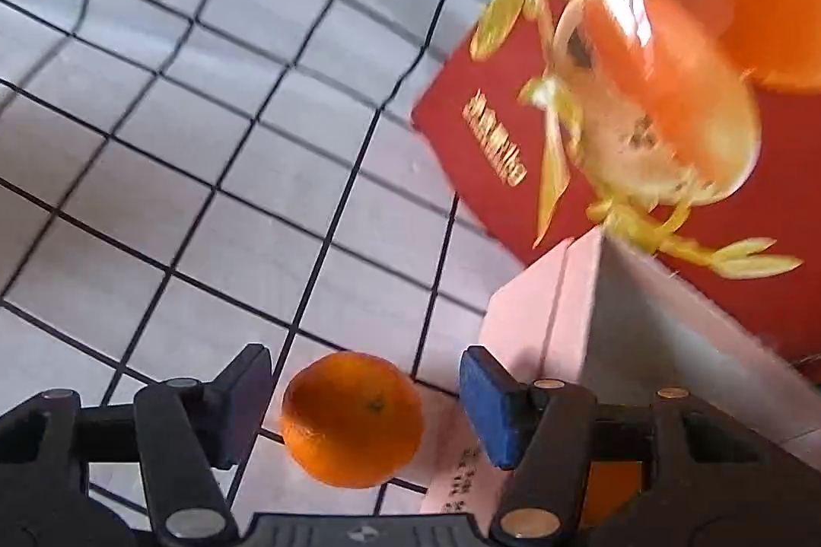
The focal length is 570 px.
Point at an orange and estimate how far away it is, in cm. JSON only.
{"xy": [350, 412], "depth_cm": 15.3}
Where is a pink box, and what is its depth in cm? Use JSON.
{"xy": [621, 322], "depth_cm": 19.8}
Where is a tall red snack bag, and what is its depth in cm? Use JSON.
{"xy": [718, 68], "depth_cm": 14.8}
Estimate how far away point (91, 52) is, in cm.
21.8
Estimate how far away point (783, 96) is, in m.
0.138
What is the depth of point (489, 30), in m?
0.214
